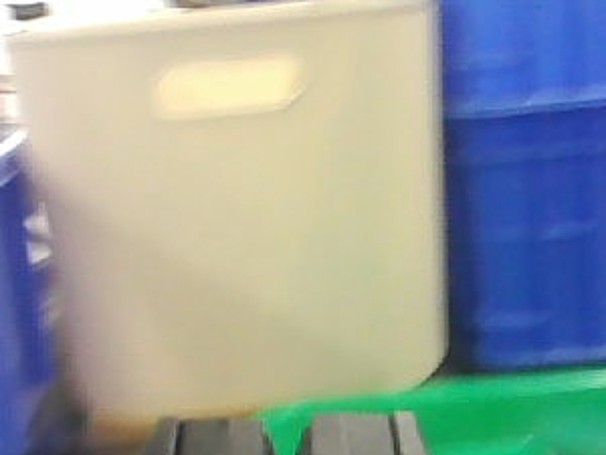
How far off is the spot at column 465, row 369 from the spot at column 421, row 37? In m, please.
0.207 m

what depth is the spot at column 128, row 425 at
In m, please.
0.578 m

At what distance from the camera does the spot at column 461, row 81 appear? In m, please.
0.577 m

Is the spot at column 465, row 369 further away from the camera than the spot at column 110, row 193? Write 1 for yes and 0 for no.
1

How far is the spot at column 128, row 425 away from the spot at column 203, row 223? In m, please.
0.131 m

